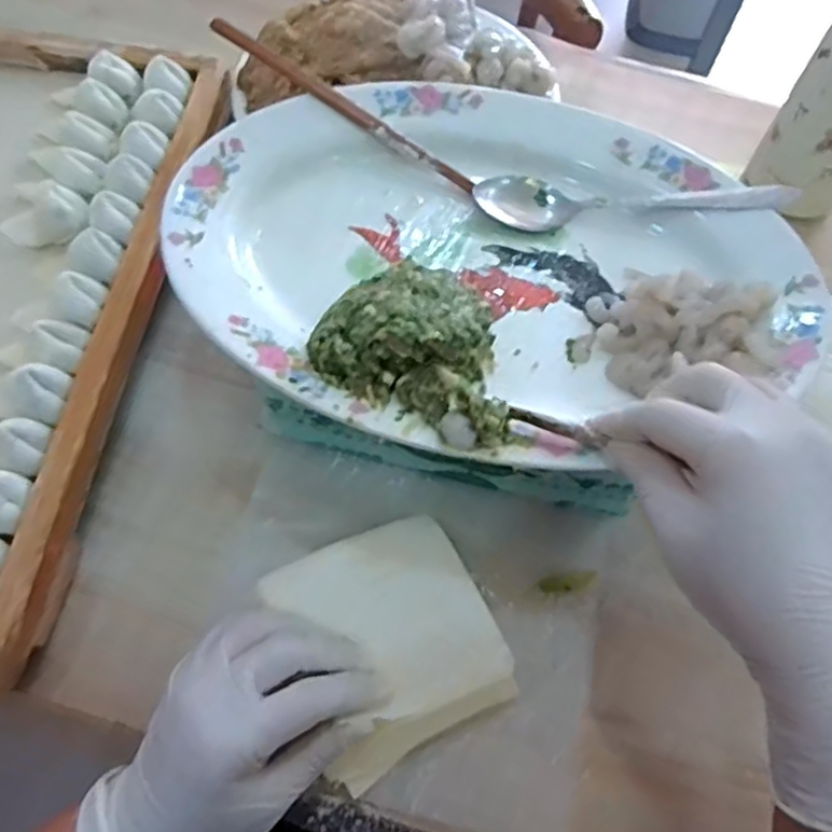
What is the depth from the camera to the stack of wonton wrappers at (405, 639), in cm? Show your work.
Edges: (328, 544), (427, 740)
Real size parallel to the image plane ≈ 11.4 cm
Apparent size = √((427 − 328)² + (740 − 544)²) = 220 px
Focal length ≈ 720 px
Distance = focal length × real size / apparent size = 720 × 11.4 / 220 = 37.3 cm
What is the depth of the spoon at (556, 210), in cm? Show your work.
Edges: (471, 190), (792, 202)
Real size parallel to the image plane ≈ 18.7 cm
Apparent size = √((792 − 471)² + (202 − 190)²) = 321 px
Distance = focal length × real size / apparent size = 720 × 18.7 / 321 = 41.9 cm
